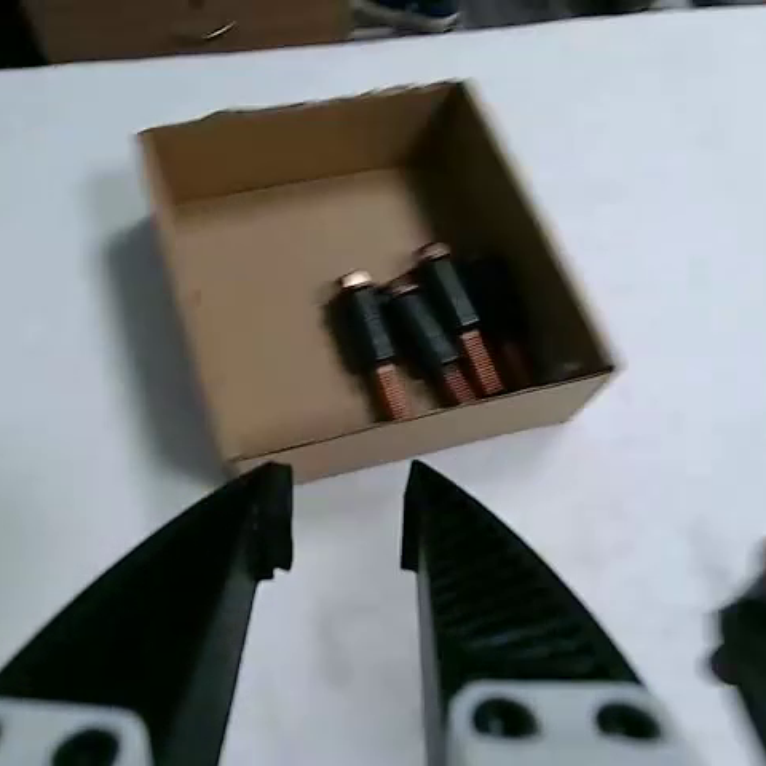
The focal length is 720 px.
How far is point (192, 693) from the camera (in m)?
0.083
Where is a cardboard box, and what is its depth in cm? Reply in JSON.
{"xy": [281, 200], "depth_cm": 36.2}
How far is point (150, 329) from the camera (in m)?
0.329
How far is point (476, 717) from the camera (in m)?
0.074
